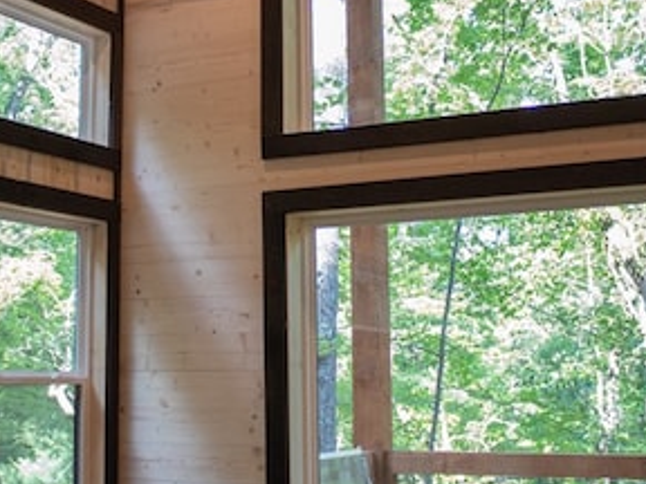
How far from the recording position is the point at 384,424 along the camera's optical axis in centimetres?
519

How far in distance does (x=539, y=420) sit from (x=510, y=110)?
1221 mm

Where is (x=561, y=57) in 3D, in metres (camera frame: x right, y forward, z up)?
(0.96, 4.95, 0.74)

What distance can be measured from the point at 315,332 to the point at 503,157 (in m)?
1.12

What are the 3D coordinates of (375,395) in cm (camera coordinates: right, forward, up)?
(22, 522, -64)

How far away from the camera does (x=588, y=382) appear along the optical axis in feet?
15.9

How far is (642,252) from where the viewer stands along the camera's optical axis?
15.7 feet

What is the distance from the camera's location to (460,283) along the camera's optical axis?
16.7 ft

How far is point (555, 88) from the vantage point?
16.2 feet

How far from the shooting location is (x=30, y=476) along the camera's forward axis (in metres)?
5.10

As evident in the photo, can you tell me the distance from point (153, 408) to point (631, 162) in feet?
7.59

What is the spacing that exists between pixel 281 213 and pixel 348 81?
2.17 ft

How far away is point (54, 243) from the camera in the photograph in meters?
5.36

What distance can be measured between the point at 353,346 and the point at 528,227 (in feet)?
2.97

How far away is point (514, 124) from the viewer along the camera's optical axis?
487 centimetres

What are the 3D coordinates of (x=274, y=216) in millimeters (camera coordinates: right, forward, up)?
(-209, 5281, 112)

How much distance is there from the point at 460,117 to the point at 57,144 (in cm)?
174

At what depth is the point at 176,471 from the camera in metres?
5.39
